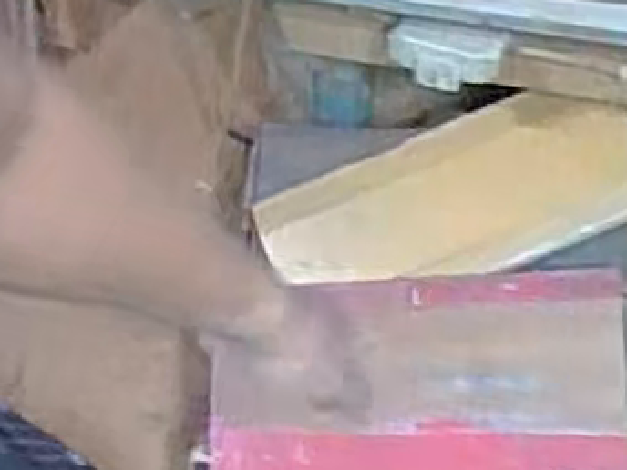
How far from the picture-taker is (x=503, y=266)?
56.73 inches

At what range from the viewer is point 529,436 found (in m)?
1.341

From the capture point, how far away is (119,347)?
1.551 metres

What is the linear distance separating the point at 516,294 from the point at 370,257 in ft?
0.679

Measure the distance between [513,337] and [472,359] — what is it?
0.166 ft

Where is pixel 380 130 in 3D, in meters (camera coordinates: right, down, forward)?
(0.080, -0.127, 1.495)

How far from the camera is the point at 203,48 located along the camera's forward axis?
6.229ft

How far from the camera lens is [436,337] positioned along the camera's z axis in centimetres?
137.9

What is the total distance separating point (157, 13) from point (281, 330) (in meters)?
1.332

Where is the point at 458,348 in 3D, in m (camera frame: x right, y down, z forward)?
(0.161, 0.126, 1.370)

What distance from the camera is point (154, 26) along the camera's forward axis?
1942 mm

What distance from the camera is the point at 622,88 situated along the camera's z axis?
1282 mm

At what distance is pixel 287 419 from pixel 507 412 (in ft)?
0.789

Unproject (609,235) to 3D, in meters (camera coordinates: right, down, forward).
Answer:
(0.338, 0.002, 1.388)

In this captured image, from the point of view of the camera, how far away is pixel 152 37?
1933mm

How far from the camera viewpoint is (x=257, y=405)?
1.365 metres
